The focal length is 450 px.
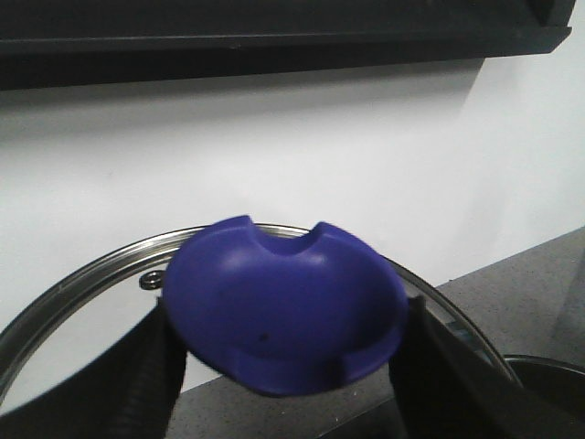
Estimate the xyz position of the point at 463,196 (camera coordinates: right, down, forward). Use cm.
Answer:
(20.2, -0.6, 53.5)

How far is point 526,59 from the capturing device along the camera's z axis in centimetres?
48.9

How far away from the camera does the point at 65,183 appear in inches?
11.39

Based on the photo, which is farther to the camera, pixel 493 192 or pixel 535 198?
pixel 535 198

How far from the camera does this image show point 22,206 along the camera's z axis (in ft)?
0.923

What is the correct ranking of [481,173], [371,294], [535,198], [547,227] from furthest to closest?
[547,227] > [535,198] > [481,173] > [371,294]

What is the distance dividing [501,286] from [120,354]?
0.599m

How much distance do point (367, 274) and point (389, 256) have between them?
0.398m

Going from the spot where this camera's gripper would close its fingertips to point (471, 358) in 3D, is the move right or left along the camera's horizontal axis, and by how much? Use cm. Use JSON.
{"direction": "right", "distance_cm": 3.4}

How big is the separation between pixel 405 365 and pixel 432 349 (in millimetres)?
18

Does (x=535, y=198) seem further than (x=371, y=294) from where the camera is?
Yes

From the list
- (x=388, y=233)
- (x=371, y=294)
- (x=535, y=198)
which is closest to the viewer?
(x=371, y=294)

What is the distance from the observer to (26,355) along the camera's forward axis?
0.146 metres

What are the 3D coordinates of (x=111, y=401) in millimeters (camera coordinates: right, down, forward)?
(-28, 30, 69)

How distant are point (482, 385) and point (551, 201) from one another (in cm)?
67.3

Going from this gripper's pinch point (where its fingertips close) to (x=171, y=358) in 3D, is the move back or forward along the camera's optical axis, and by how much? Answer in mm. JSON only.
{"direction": "back", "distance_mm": 19}

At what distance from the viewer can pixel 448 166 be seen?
1.628 ft

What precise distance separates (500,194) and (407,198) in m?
0.169

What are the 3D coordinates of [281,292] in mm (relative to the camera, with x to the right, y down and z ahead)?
(-3, 25, 123)

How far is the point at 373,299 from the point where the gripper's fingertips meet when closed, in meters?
0.023

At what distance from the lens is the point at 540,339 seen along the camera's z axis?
0.512m

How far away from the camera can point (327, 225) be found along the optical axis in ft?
0.452

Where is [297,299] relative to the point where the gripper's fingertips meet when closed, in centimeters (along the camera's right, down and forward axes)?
(0.2, -0.6, 0.6)

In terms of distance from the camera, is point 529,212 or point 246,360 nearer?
point 246,360

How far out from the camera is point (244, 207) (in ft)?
1.223

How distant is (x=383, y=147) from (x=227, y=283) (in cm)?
33.7

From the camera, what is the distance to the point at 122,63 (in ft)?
0.720
